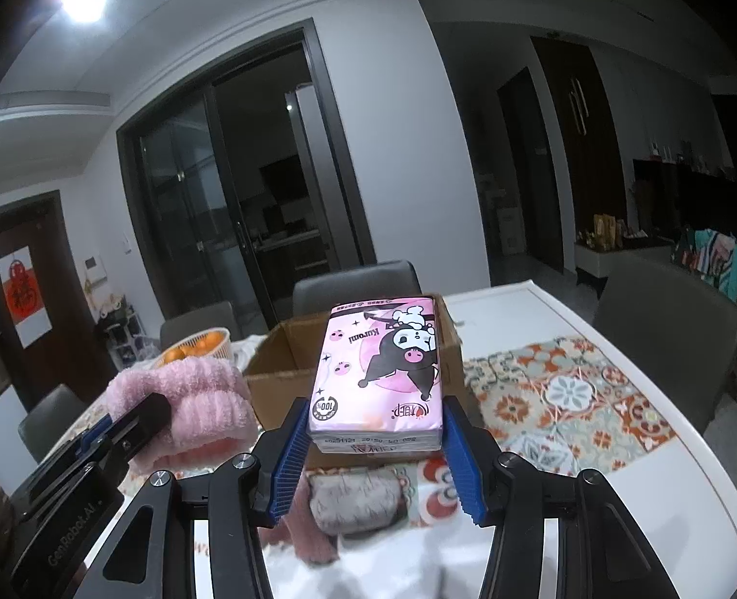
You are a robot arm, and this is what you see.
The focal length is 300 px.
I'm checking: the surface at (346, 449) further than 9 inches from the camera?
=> no
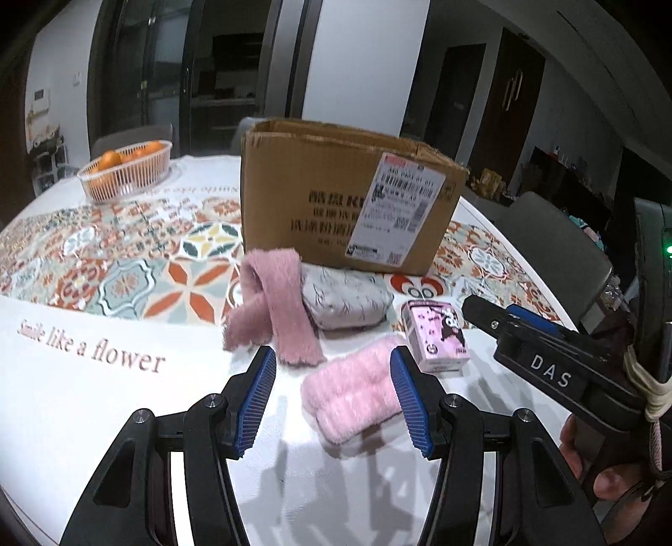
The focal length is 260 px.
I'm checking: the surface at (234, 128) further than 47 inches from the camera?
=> yes
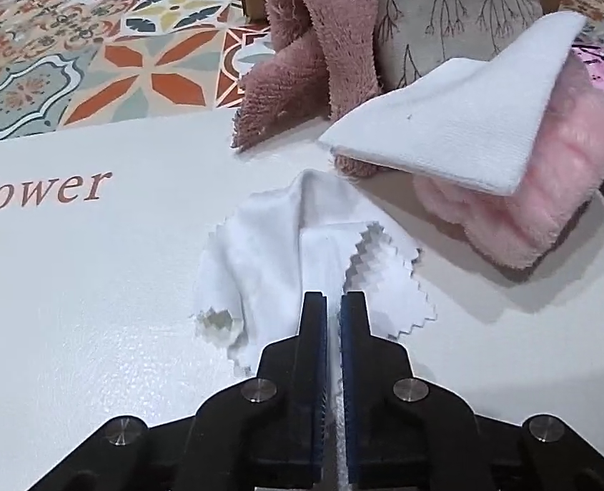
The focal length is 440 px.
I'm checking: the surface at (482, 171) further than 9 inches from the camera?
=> no
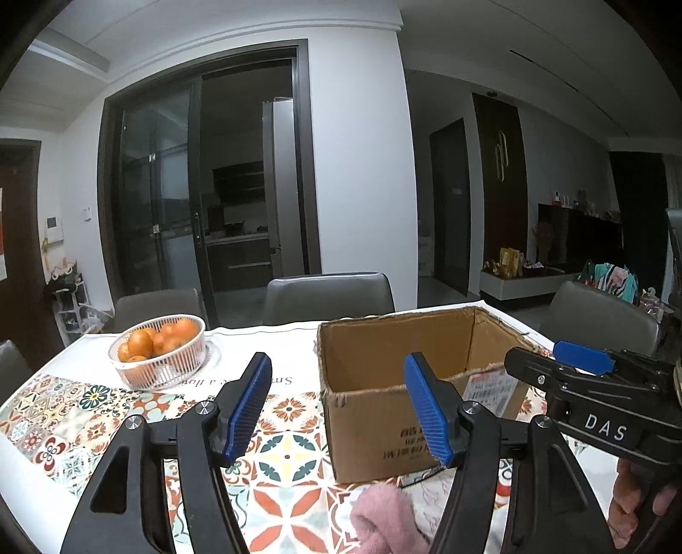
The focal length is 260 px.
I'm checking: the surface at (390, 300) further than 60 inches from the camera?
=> no
